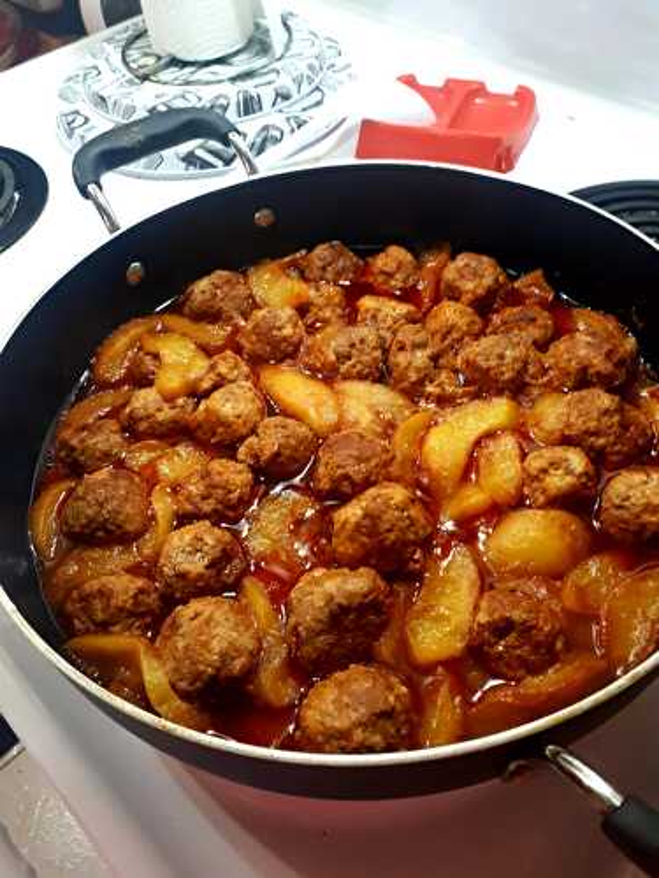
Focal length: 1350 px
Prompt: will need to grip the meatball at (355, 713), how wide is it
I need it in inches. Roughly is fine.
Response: 2 inches.

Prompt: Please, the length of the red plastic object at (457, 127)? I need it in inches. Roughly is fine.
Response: 4 inches.

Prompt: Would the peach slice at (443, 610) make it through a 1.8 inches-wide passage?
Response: Yes.

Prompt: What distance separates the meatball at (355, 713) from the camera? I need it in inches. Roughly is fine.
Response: 21 inches.

